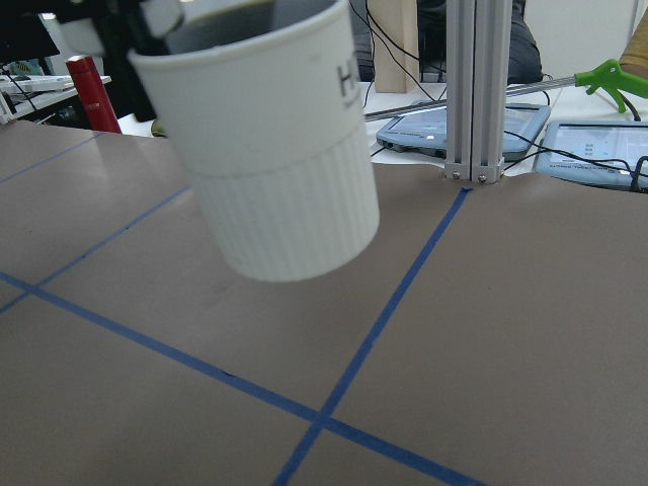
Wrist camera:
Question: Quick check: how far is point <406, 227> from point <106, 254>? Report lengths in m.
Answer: 0.372 m

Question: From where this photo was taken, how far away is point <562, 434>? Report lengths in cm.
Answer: 30.7 cm

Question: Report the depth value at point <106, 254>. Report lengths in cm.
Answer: 58.6 cm

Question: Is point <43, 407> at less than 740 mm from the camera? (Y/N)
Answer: Y

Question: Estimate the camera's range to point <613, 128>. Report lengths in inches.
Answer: 32.9 in

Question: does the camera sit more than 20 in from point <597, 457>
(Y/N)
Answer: N

